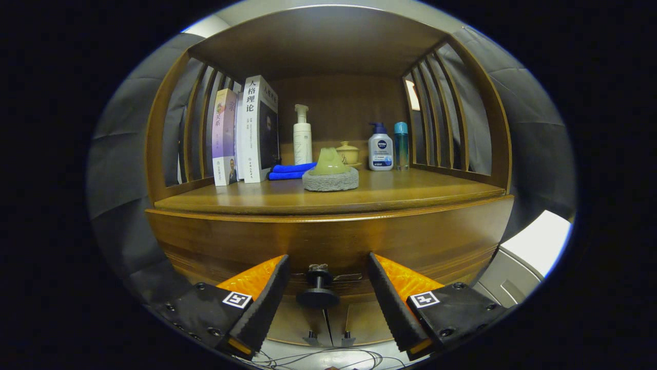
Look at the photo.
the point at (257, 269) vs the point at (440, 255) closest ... point at (257, 269)
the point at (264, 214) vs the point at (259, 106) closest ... point at (264, 214)
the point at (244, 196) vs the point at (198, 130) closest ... point at (244, 196)
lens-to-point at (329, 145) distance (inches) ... 18
